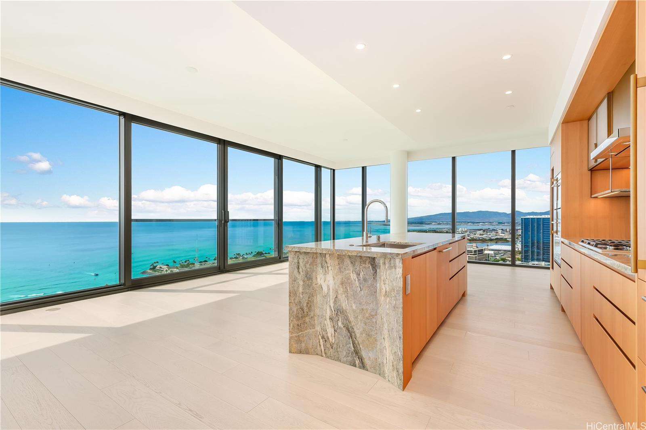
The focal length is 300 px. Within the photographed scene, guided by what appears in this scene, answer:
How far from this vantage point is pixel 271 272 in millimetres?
5766

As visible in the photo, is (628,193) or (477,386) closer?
(477,386)

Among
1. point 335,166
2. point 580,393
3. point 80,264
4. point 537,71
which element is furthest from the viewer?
point 335,166

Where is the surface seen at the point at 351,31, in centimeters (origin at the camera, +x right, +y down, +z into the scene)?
(23, -148, 241)

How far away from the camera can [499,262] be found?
630 centimetres

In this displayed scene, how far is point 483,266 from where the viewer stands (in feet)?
20.4

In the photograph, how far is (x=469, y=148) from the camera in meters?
6.48

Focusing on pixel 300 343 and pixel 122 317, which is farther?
pixel 122 317

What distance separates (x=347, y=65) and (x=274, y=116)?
2.13 m

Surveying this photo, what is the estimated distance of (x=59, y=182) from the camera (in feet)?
12.5

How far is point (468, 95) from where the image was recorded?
375 cm

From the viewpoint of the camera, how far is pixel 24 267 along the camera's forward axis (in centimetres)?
359

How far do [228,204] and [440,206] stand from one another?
4.72m

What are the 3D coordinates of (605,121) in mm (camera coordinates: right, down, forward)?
(2537, -843, 2703)

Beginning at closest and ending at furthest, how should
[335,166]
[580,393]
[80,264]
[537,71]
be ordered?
[580,393] → [537,71] → [80,264] → [335,166]

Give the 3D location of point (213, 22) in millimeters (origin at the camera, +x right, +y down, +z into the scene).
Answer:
(-906, -1593, 2486)

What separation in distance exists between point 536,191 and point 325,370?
5.93 meters

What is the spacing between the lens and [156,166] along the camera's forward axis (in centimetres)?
480

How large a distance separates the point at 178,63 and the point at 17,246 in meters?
2.90

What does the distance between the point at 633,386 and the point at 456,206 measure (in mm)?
5835

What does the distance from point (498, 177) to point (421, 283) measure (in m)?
5.29

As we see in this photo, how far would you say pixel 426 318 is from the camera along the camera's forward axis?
231 cm
